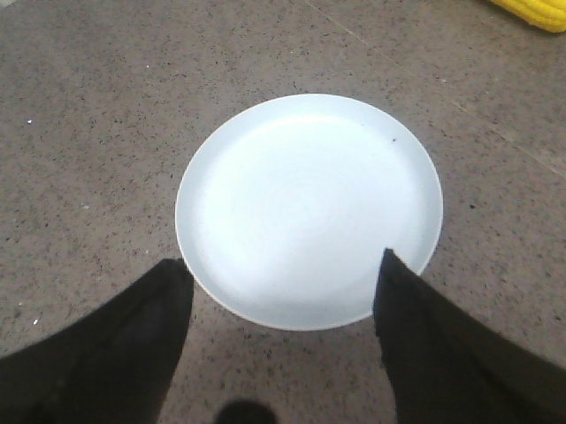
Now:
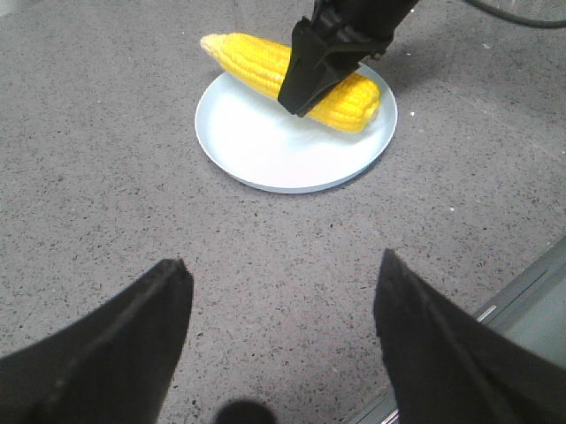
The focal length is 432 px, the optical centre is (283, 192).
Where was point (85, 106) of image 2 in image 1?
[36, 194]
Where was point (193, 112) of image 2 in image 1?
[173, 195]
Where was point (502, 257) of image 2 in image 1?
out of view
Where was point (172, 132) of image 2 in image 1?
[150, 229]
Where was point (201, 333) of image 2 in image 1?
out of view
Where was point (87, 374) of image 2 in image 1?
on the gripper
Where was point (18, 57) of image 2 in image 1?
out of view
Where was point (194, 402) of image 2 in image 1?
out of view
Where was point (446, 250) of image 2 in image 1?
hidden
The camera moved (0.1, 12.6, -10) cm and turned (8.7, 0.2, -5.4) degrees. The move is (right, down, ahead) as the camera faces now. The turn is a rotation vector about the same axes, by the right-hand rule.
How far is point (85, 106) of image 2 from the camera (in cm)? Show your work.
Same point in image 1: (36, 194)
Lens distortion: small
Corrected for the turn = (36, 194) rotated by (-8.7, -0.2, 5.4) degrees = (30, 236)
Shift in y = 236 − 106 = 130 px
Pixels from centre = 236 − 192 = 44 px
Depth = (focal length × move down − pixels from centre × move ahead) / shift = (432 × 12.6 − 44 × (-10)) / 130 = (5443.2 − (-440)) / 130 = 5883.2 / 130 = 45.3 cm
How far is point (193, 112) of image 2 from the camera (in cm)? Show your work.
Same point in image 1: (173, 195)
Lens distortion: small
Corrected for the turn = (173, 195) rotated by (-8.7, -0.2, 5.4) degrees = (167, 250)
Shift in y = 250 − 112 = 138 px
Pixels from centre = 250 − 192 = 58 px
Depth = (focal length × move down − pixels from centre × move ahead) / shift = (432 × 12.6 − 58 × (-10)) / 138 = (5443.2 − (-580)) / 138 = 6023.2 / 138 = 43.6 cm
